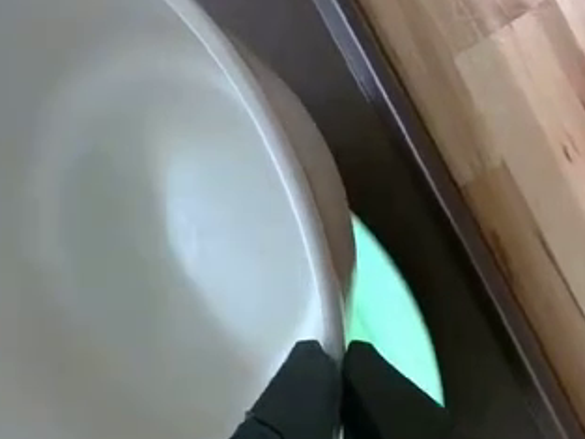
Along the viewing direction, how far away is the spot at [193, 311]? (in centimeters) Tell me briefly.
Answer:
That's 18.6 centimetres.
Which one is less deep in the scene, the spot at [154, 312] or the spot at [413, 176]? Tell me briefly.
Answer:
The nearer one is the spot at [154, 312].
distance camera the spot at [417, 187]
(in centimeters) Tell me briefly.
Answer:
Estimated at 27.5 centimetres.
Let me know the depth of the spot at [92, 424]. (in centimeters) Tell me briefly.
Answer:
Around 18.2 centimetres.
